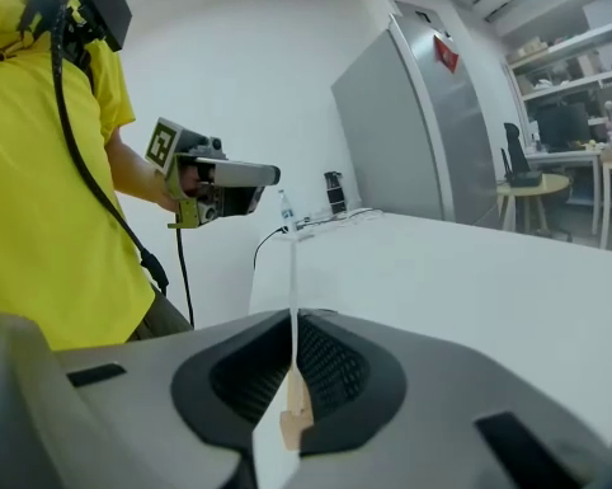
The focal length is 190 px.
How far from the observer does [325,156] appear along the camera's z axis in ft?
3.423

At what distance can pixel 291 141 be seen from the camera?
99.1 centimetres

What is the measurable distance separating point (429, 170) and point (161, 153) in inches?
30.17

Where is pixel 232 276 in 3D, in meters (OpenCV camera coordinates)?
(-0.439, 0.199, 1.120)

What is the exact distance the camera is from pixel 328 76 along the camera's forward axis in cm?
92.4

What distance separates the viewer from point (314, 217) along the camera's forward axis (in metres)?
1.103

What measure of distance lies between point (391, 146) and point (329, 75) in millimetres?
708

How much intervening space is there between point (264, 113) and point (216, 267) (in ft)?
3.137

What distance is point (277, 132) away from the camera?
38.04 inches

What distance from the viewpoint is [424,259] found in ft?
1.322

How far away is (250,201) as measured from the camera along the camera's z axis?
0.904ft

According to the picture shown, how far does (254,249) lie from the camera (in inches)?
43.47

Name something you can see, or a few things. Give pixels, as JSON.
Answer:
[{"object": "card", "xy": [277, 450]}]

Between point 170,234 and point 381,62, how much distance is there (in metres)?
1.384

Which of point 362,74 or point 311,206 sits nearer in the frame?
point 362,74

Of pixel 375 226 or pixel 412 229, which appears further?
pixel 375 226

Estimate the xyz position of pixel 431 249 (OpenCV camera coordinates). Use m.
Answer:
(0.307, 0.019, 0.431)
